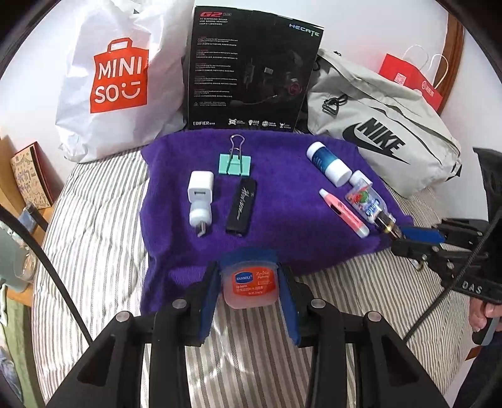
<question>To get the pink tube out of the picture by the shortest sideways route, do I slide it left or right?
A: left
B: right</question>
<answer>B: right</answer>
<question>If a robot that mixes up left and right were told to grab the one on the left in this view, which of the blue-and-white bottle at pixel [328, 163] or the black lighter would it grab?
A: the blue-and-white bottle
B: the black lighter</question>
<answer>A: the blue-and-white bottle</answer>
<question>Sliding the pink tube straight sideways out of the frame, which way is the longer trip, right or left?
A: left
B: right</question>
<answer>A: left</answer>
